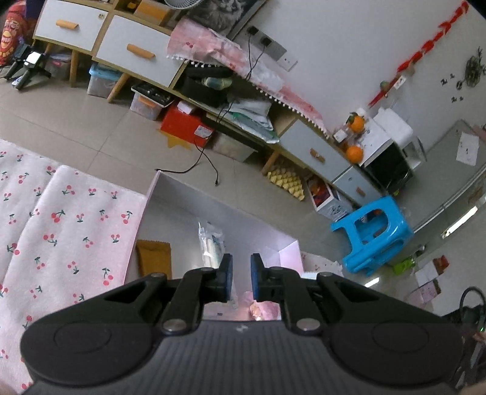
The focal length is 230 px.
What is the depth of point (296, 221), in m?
1.162
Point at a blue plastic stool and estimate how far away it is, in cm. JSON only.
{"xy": [377, 240], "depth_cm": 112.6}
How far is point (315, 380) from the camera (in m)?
0.037
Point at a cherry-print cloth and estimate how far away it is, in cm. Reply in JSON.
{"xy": [70, 225], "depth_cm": 18.8}
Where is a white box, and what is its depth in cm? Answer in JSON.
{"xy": [330, 203], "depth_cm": 134.3}
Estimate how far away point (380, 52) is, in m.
0.881
